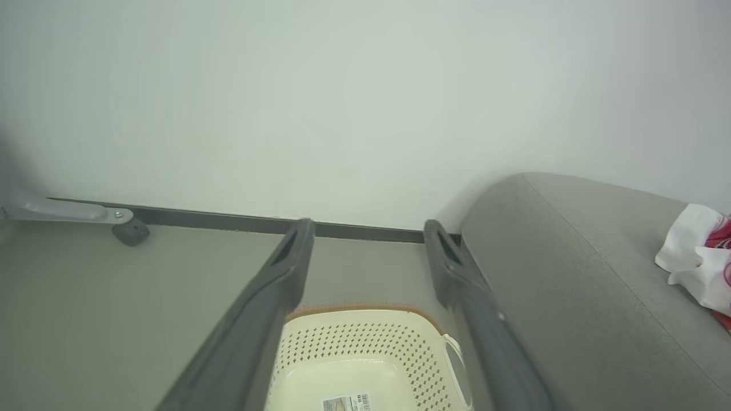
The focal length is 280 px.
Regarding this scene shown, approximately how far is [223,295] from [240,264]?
8.4 cm

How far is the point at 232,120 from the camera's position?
1.638ft

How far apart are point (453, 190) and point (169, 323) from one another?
67.4 cm

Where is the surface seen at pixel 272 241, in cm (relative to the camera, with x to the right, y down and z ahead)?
(-23.5, 5.8, 67.8)

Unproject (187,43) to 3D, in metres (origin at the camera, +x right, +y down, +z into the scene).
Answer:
(-0.279, -0.271, 0.408)

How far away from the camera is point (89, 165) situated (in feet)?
1.653

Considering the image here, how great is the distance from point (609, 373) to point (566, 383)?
0.072 metres

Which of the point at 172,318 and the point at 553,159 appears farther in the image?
the point at 553,159

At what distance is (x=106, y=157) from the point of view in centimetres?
50.1

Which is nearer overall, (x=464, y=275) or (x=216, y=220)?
(x=464, y=275)

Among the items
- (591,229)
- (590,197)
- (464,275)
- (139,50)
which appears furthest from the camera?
(590,197)

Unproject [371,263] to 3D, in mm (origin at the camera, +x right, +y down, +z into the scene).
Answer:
(11, 118, 720)

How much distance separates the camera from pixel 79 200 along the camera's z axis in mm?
547

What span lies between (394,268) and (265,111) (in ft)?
1.562

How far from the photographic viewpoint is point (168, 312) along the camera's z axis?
19.36 inches

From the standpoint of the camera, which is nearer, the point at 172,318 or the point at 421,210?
the point at 172,318

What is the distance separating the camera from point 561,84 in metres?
0.550

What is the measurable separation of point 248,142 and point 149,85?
17.6cm

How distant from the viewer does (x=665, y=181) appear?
80.8cm

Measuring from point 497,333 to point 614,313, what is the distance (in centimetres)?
47.7

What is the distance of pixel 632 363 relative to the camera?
36.1 centimetres

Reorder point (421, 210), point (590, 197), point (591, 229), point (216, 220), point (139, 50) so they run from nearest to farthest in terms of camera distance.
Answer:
point (139, 50), point (591, 229), point (590, 197), point (216, 220), point (421, 210)

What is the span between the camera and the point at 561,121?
611 millimetres
